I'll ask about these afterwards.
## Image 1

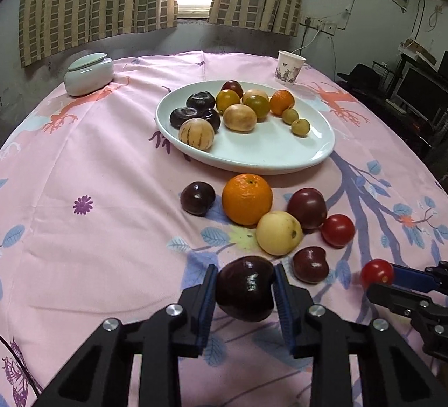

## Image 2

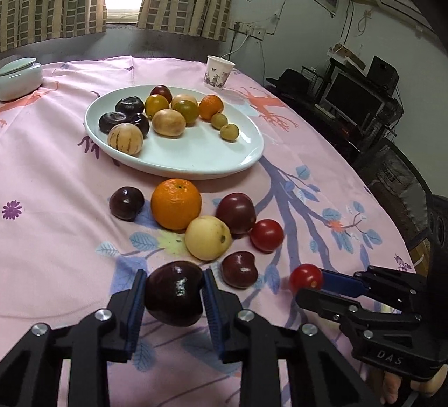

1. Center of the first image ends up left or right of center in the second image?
Left.
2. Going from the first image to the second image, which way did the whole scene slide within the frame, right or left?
Left.
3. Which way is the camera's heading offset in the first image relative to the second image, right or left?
Left.
